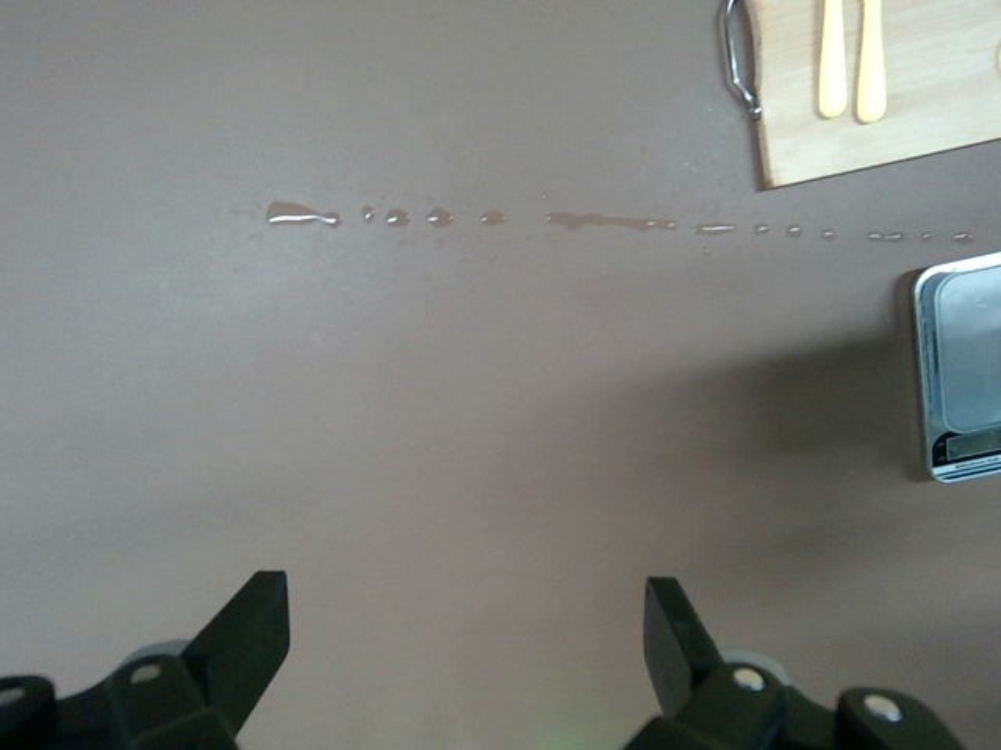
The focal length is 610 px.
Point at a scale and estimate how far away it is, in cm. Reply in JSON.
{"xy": [957, 296], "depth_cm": 50.9}
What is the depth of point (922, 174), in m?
0.524
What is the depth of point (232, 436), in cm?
56.5
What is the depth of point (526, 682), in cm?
62.0
